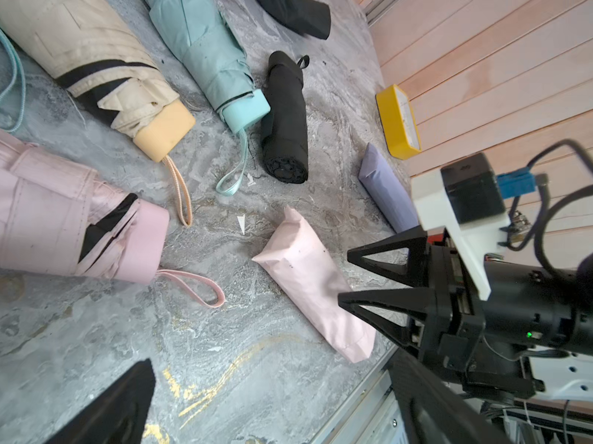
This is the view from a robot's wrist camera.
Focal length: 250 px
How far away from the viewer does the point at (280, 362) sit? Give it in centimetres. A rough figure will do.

The depth is 24 centimeters.

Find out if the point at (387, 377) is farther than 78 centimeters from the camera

no

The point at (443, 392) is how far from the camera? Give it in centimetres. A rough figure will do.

Roughly 8 centimeters from the viewpoint.

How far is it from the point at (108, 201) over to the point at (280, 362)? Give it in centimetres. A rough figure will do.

They're about 20 centimeters apart.

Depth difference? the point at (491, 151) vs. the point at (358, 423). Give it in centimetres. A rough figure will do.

The point at (491, 151) is 32 centimeters farther back.

